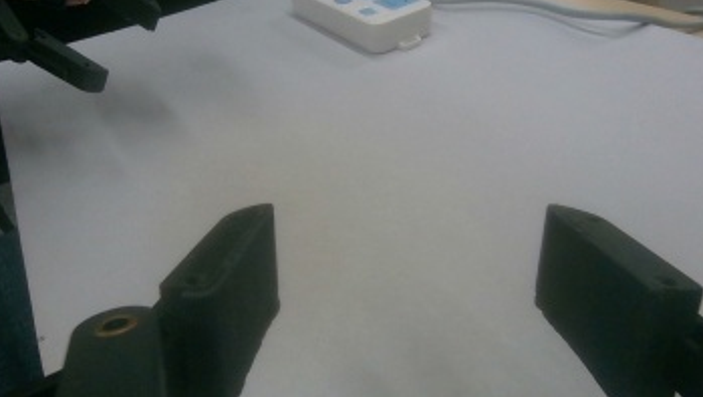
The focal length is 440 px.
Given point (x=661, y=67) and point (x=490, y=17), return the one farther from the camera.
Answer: Point (x=490, y=17)
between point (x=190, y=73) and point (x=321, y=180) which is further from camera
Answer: Point (x=190, y=73)
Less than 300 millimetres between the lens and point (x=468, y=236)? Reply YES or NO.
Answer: YES
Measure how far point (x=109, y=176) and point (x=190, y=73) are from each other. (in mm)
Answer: About 131 millimetres
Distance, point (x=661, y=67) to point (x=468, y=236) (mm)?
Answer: About 234 millimetres
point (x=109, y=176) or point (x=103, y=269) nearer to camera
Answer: Point (x=103, y=269)
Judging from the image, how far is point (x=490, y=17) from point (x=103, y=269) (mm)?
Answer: About 370 millimetres
